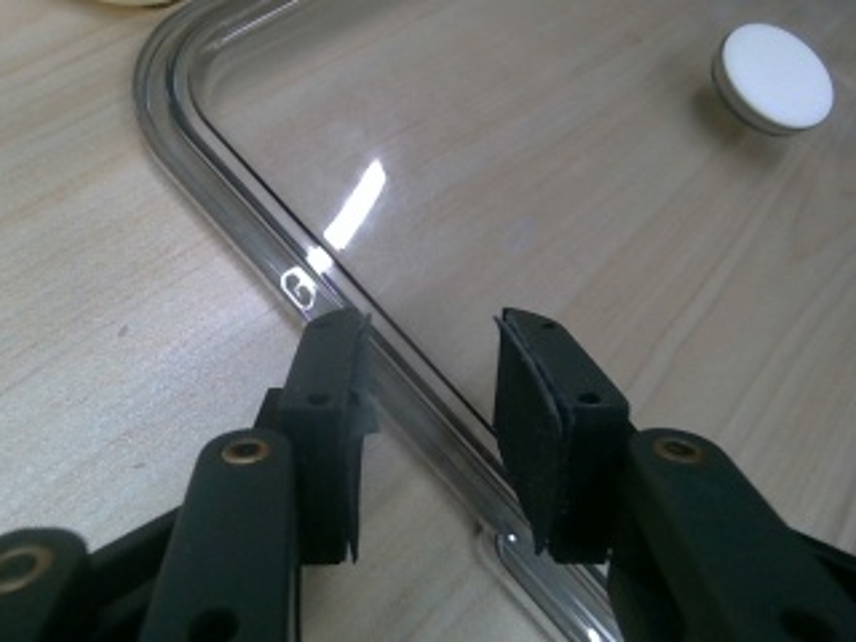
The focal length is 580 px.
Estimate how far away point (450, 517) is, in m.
0.111
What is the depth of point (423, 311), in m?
0.126
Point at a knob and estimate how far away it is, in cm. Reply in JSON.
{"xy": [774, 78], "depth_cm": 16.8}
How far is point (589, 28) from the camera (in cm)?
18.0
